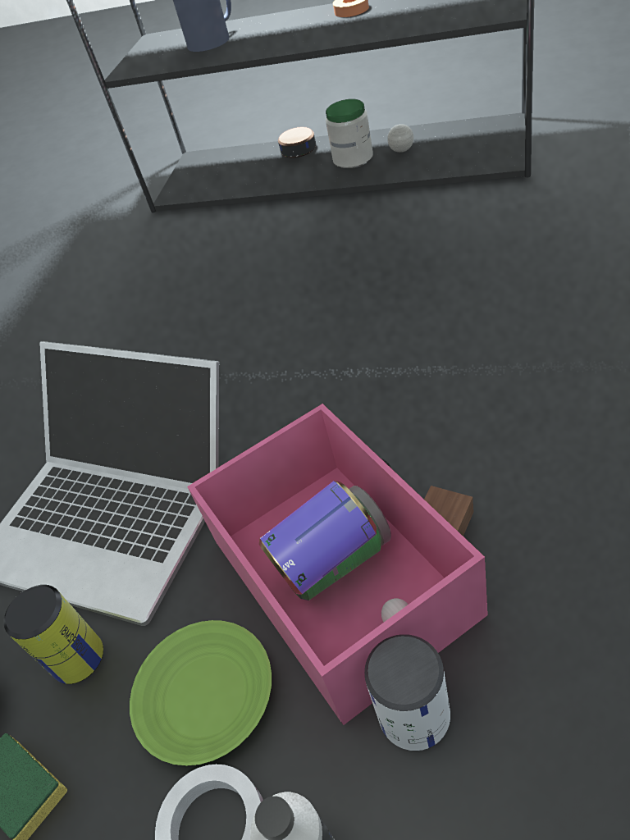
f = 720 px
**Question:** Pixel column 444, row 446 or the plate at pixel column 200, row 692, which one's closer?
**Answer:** The plate at pixel column 200, row 692

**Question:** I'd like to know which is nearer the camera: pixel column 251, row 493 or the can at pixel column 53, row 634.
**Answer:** The can at pixel column 53, row 634

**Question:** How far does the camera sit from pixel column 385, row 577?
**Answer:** About 859 millimetres

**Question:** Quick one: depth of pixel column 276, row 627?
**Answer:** About 840 millimetres

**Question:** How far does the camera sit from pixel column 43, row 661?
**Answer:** About 801 millimetres

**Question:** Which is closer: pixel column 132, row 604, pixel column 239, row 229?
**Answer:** Pixel column 132, row 604

